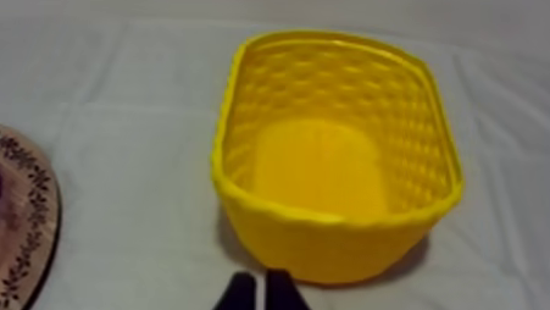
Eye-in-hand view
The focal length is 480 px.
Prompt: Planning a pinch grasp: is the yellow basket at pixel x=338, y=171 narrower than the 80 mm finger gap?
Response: No

